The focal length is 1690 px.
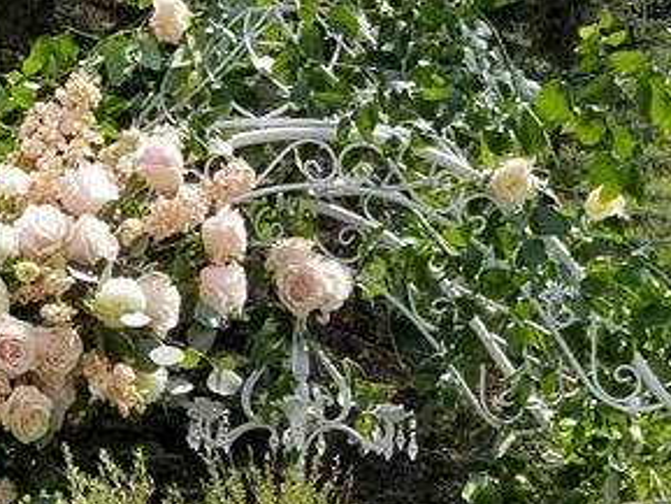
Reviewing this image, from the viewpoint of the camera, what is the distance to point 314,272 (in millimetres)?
2240

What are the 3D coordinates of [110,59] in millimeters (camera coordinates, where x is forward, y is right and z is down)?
(2337, -313, -268)

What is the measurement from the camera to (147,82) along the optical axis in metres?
2.40

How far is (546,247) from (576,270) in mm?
56

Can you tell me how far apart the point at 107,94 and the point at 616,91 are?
0.72 m

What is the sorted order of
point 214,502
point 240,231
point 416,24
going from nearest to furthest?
point 240,231
point 416,24
point 214,502

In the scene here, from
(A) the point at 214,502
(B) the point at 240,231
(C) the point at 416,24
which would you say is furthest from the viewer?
(A) the point at 214,502

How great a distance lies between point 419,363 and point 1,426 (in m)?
0.85

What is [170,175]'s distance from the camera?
2.02m

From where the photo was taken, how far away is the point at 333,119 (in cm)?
230

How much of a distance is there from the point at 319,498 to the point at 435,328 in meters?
5.79

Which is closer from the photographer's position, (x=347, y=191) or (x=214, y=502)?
(x=347, y=191)

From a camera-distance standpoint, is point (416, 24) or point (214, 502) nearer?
point (416, 24)

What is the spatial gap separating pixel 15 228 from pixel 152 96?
0.46 metres

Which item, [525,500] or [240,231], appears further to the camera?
[525,500]

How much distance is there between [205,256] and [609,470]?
798 millimetres

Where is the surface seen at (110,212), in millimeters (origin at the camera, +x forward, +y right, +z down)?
(2026, -272, -48)

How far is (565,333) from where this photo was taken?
2.40m

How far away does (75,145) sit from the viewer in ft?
6.69

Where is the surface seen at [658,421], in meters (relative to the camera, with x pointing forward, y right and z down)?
(2.46, 0.46, 0.24)

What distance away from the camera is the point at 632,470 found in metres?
2.49

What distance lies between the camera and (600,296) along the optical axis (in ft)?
7.58

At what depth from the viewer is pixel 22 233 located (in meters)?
1.91
